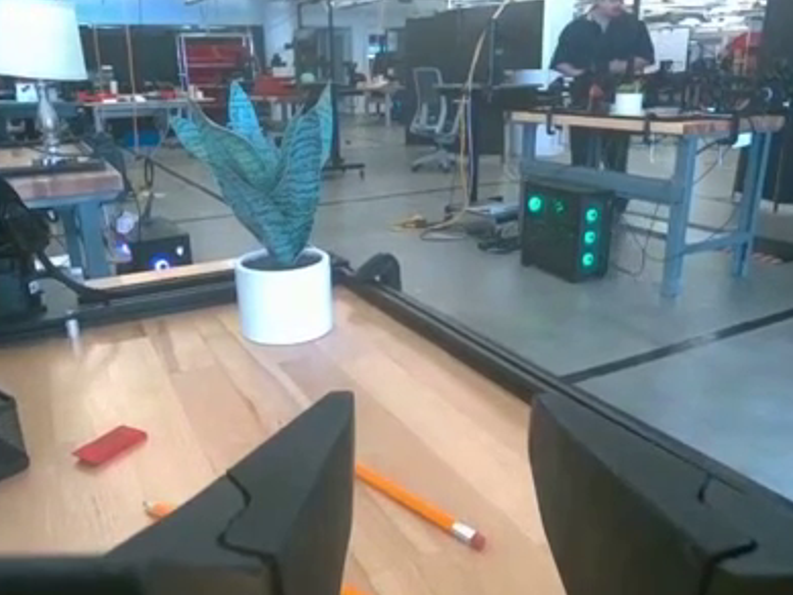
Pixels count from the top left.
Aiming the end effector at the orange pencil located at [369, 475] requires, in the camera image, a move down.
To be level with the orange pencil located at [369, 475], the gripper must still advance 280 millimetres.
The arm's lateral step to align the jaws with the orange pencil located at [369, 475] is 24 millimetres to the left.
